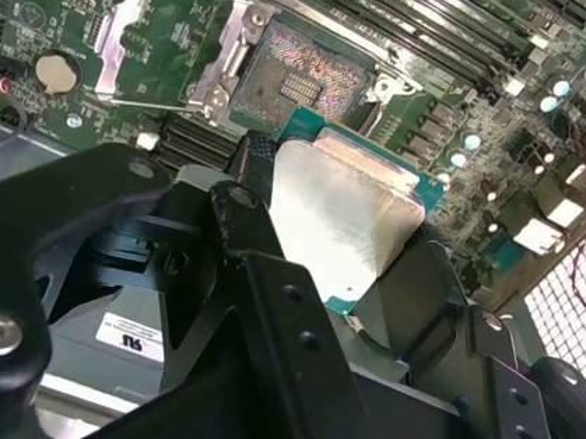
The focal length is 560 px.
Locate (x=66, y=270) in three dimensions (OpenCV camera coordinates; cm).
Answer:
(-3.7, 0.8, 9.0)

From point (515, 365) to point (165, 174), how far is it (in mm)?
77

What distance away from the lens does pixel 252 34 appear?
0.267 metres

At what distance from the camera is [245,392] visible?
0.242 ft

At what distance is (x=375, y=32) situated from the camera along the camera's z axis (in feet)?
0.880

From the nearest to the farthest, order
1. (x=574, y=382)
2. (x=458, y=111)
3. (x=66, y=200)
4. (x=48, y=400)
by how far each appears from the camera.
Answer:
1. (x=66, y=200)
2. (x=574, y=382)
3. (x=48, y=400)
4. (x=458, y=111)

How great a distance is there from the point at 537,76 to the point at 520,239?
0.281 ft

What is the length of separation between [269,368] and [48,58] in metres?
0.256

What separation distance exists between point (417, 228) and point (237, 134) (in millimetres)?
175

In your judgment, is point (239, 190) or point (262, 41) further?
point (262, 41)

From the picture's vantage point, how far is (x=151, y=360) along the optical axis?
0.767 ft

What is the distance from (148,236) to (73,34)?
0.214m

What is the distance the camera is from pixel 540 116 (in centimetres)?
28.9

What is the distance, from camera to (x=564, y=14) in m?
0.252

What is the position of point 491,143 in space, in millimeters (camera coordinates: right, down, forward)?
(107, -41, 299)

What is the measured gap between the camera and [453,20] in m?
0.263

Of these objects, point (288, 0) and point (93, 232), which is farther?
point (288, 0)

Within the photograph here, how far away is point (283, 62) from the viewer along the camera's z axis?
27.5cm

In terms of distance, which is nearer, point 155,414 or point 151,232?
point 155,414

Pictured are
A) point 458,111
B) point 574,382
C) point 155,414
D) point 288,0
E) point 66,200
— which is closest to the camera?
point 155,414

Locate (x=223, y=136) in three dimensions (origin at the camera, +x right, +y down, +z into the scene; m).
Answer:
(-0.038, -0.045, 0.302)

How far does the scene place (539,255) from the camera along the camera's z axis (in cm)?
31.1
